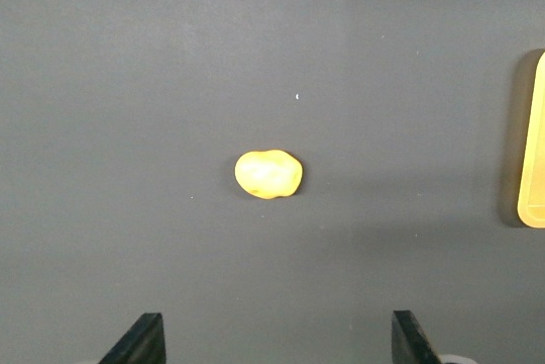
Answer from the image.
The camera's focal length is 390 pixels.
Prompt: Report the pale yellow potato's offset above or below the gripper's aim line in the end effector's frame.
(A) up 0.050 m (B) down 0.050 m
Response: (A)

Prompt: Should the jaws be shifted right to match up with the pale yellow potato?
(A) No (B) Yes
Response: (A)

